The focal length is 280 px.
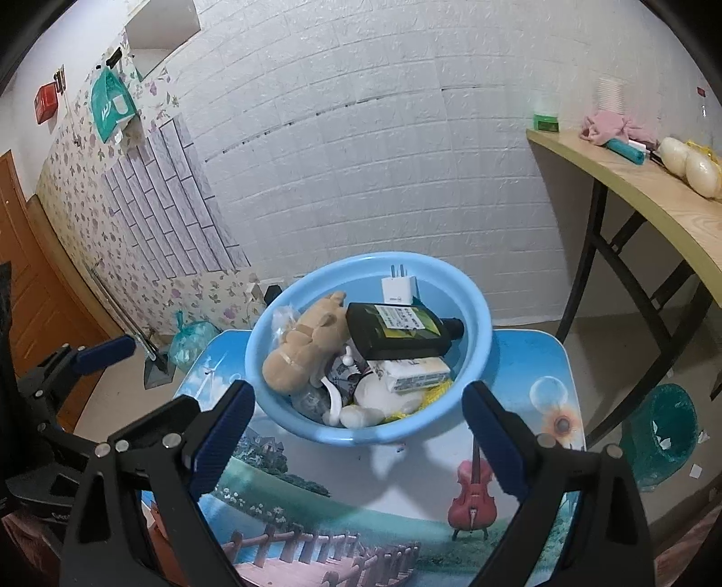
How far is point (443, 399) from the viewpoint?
7.42 inches

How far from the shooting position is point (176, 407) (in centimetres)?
10.4

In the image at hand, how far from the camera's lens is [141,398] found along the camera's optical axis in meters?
1.186

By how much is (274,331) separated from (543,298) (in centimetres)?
86.9

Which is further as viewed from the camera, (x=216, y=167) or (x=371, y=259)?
(x=216, y=167)

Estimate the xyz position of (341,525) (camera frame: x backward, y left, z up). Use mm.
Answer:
(-202, 15, -211)

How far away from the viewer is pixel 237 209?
2.521 feet

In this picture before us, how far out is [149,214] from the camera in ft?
2.682

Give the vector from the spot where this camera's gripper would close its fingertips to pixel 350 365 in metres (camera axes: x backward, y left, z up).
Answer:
(-0.131, 0.008, -0.022)

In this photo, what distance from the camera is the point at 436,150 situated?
56.7 cm

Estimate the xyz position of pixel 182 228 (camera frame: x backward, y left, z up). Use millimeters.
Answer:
(-849, 646, 281)

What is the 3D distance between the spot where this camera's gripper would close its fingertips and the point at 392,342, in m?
0.099

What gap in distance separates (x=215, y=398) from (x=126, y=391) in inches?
63.99

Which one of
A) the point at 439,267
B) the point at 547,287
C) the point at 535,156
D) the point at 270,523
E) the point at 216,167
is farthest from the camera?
the point at 547,287

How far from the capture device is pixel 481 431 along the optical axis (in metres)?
0.089

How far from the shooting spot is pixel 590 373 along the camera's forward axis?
0.683 m

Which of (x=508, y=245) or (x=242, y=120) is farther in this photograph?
(x=508, y=245)

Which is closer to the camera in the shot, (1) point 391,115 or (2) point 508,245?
(1) point 391,115

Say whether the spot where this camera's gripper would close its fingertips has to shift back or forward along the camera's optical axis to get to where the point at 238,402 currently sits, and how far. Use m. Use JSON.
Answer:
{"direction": "back", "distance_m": 0.035}

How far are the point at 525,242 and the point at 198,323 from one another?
1371 millimetres

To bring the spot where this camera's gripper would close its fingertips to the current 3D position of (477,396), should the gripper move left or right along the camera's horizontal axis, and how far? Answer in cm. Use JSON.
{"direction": "right", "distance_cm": 4.5}

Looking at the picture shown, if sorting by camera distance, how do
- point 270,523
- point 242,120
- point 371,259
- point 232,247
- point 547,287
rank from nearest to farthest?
1. point 270,523
2. point 371,259
3. point 242,120
4. point 547,287
5. point 232,247

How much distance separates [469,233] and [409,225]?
166mm

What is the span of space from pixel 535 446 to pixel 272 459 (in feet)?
0.960

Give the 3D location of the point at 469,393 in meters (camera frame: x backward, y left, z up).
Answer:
(-0.103, -0.046, -0.037)

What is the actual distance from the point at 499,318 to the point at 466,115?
669 millimetres

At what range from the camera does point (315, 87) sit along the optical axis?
0.499 m
